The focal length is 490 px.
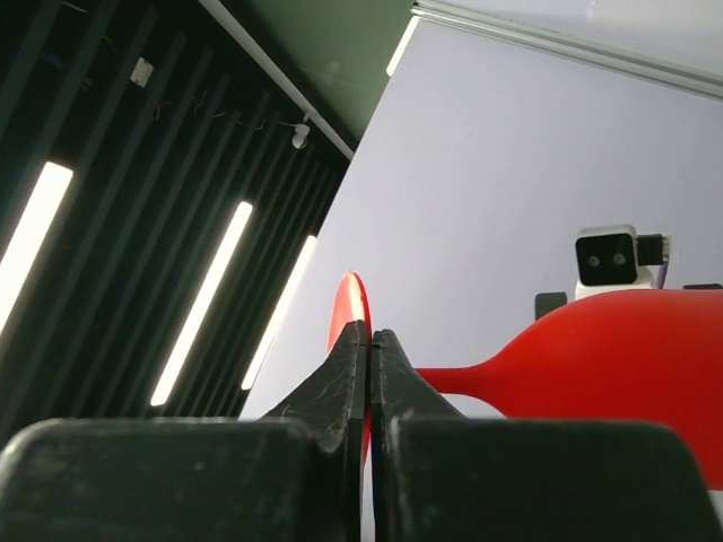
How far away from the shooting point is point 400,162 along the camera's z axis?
97.0 centimetres

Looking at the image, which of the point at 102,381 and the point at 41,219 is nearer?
the point at 41,219

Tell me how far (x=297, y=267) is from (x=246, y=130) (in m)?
1.087

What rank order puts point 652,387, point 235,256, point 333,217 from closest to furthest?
point 652,387 < point 333,217 < point 235,256

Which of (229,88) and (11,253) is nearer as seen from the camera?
(11,253)

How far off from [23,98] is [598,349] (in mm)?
1844

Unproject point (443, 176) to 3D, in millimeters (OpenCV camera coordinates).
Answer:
(159, -183, 942)

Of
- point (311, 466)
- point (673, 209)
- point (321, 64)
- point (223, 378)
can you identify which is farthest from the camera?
point (223, 378)

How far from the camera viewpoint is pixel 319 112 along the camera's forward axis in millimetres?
2555

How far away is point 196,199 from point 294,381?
1.473m

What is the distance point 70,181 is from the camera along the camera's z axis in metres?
1.668

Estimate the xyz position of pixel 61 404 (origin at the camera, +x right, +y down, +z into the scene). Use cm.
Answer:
(-123.9, 55.4, 205.1)

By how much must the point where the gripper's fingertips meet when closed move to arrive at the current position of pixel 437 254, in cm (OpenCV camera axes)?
(14.3, -4.9, 77.8)

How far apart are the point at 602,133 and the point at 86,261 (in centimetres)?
182.7

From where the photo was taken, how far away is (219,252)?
99.17 inches

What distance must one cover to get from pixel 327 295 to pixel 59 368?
151.7cm

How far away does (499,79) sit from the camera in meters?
0.929

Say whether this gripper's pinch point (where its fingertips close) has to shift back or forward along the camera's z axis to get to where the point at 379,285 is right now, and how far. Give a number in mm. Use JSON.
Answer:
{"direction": "forward", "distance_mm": 806}

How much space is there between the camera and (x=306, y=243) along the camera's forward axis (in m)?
3.176

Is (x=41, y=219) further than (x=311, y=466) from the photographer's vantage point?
Yes

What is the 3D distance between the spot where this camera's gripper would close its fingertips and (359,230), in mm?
836

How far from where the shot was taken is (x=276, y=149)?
260.2cm

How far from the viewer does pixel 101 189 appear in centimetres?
181.4

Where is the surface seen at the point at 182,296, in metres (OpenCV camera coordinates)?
(-0.879, 0.125, 2.436)

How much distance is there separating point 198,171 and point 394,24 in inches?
42.39

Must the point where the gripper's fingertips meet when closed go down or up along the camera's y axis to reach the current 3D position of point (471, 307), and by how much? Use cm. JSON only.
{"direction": "down", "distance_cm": 5.1}

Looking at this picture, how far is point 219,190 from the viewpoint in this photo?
2.351 metres
